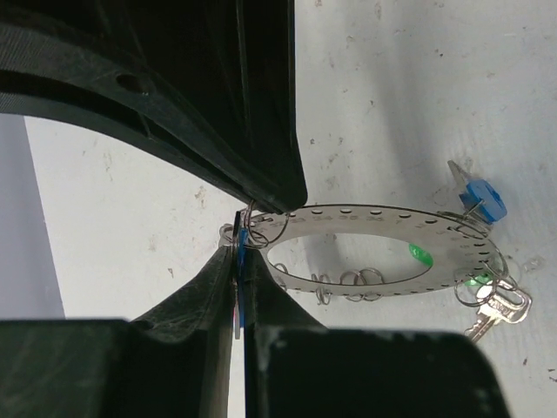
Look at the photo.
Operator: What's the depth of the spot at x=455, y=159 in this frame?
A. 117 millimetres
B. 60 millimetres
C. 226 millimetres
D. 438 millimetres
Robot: C
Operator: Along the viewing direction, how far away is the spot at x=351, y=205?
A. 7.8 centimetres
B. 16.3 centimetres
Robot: B
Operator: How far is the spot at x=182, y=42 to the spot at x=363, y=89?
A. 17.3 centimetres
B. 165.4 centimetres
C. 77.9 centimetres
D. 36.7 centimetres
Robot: A
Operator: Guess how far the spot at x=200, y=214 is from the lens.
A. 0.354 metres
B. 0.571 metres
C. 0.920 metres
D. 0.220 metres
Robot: A
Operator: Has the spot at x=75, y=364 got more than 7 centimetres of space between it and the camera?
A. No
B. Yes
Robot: A
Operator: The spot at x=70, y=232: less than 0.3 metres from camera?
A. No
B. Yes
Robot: A
